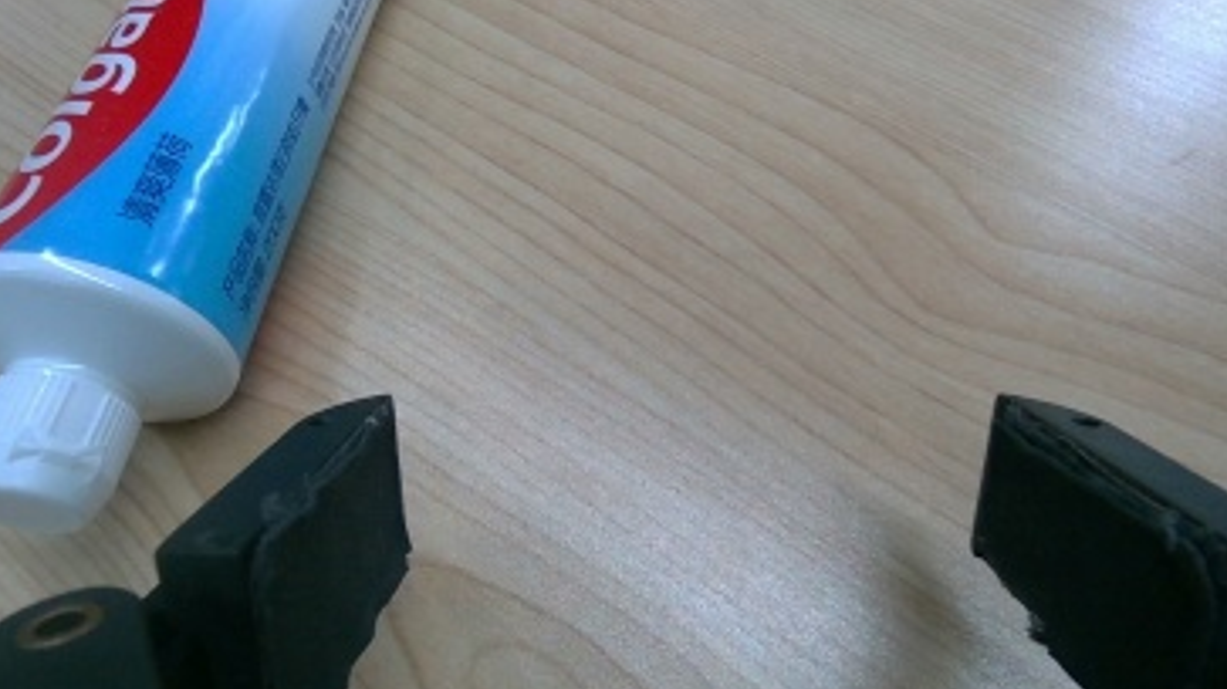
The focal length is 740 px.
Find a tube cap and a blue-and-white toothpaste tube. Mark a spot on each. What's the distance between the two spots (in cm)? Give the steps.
Tube cap: at (49, 434), depth ≈ 9.1 cm
Blue-and-white toothpaste tube: at (99, 295), depth ≈ 9.5 cm
Offset across the image ≈ 1.8 cm
Depth offset = 9.5 − 9.1 = 0.4 cm
Distance = √(offset across the image² + depth offset²) = √(1.8² + 0.4²) = 1.8 cm
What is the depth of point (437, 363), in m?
0.130
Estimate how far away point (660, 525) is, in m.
0.116
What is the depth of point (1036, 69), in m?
0.170
